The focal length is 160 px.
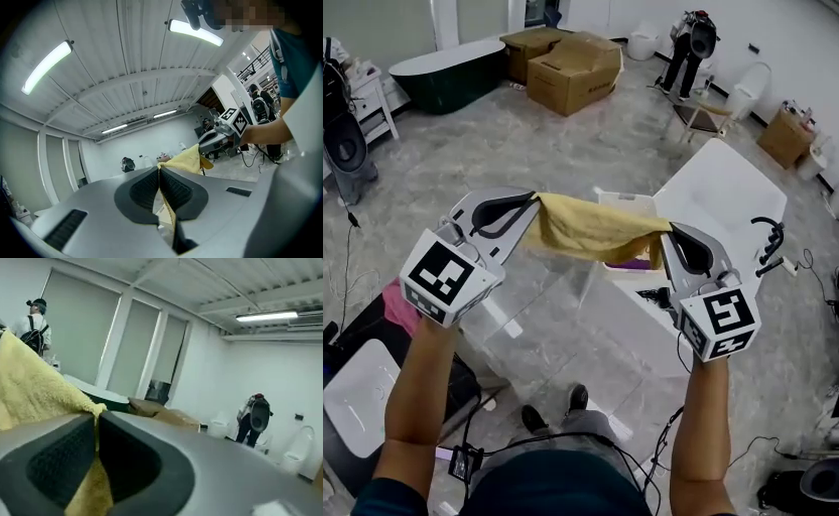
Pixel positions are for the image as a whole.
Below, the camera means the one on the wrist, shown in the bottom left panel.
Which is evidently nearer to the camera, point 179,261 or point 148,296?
point 179,261

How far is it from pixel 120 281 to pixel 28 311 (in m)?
2.092

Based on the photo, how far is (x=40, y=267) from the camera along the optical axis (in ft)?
6.282

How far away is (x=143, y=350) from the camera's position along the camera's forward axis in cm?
381.4

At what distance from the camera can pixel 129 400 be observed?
3.360 m

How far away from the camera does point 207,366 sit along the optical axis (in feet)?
15.929

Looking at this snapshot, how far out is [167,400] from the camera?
4531 mm

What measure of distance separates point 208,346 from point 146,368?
1.999 metres

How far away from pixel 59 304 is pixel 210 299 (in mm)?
3307

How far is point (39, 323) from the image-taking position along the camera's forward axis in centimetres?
146.7

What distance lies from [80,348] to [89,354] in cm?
24.2

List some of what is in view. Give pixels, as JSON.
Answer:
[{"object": "towel", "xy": [23, 377]}]

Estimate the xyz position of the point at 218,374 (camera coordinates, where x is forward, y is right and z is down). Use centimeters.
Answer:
(520.5, 168.6, -31.3)

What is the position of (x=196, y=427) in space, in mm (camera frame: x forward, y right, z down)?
(2837, 560, 639)

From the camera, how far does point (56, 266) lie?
6.856 feet

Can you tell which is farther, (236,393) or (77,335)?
(236,393)

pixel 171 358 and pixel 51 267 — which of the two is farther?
pixel 171 358

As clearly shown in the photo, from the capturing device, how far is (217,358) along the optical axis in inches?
198.09
